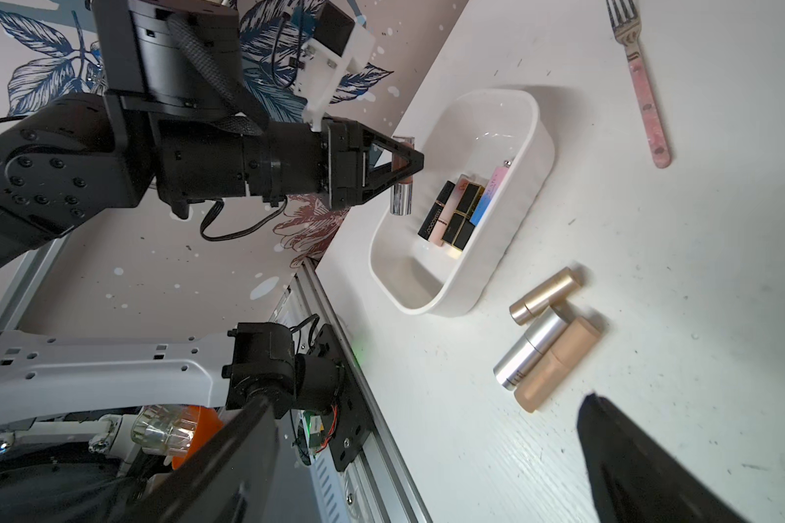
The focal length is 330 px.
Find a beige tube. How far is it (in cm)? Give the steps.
Location: (580, 337)
Opposite edges: (520, 404), (591, 324)
Apparent size = sqrt((591 - 520)^2 + (404 - 324)^2) = 107 px
Physical size ≈ 8.2 cm
Distance from the camera = focal length * physical size / apparent size = 330 * 8.2 / 107 = 25.3 cm
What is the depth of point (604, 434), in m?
0.080
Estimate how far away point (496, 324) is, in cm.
33.0
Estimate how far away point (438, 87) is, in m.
0.596
